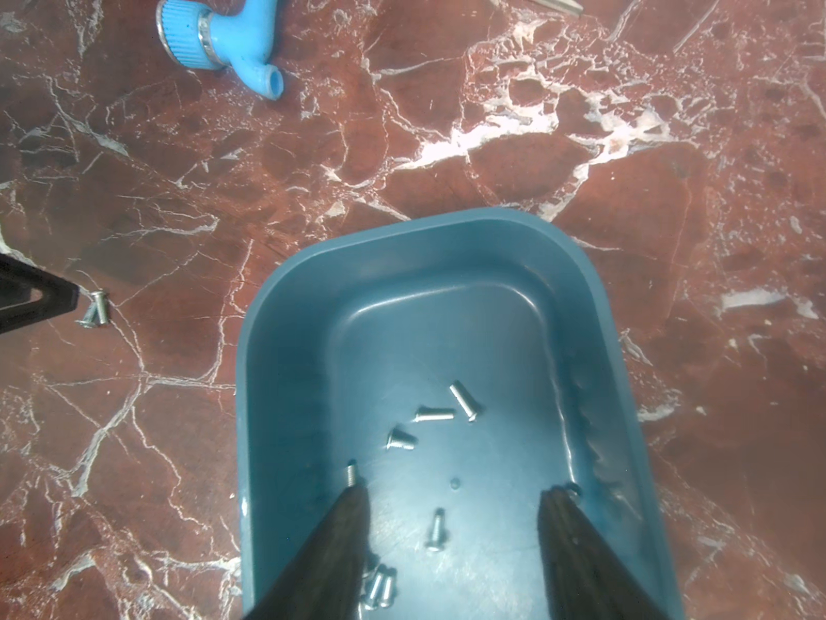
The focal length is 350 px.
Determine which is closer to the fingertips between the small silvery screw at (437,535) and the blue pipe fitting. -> the small silvery screw
